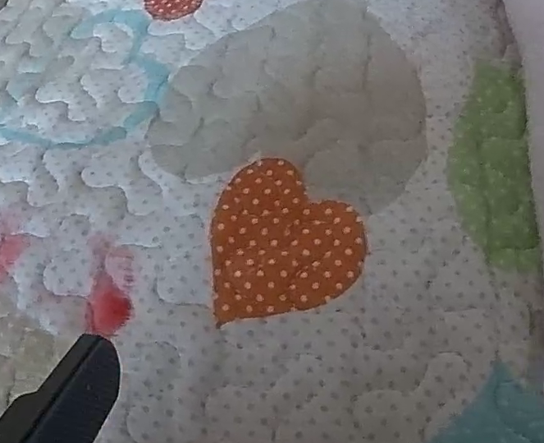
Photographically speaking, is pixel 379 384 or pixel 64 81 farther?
pixel 64 81

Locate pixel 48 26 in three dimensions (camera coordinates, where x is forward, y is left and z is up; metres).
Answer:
(0.243, 0.126, 0.103)

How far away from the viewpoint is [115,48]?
0.229m

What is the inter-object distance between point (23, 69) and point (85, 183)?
0.091 metres

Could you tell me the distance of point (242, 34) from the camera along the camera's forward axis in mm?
223

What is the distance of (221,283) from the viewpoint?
0.524 feet

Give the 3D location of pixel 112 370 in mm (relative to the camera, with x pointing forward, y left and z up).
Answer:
(104, 36, -33)

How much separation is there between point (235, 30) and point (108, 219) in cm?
11.0

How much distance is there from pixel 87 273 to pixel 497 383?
0.136m

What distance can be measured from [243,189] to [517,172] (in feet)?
0.328

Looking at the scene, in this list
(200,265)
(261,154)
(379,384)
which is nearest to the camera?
(379,384)

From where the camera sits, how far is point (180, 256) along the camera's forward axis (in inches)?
6.51

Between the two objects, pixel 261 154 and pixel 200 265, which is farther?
pixel 261 154

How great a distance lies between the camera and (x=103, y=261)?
167 mm

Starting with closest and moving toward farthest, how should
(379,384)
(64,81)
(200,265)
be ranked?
(379,384) < (200,265) < (64,81)

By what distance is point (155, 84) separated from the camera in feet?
0.697

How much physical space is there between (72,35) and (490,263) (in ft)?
0.733

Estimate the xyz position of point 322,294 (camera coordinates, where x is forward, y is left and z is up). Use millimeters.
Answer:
(155, -15, -23)

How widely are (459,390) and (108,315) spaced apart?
4.35 inches

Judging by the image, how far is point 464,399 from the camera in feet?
0.433

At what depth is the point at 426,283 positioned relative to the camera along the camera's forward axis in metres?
0.153

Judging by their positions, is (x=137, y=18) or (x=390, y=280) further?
(x=137, y=18)

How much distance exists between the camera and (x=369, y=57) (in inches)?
8.12
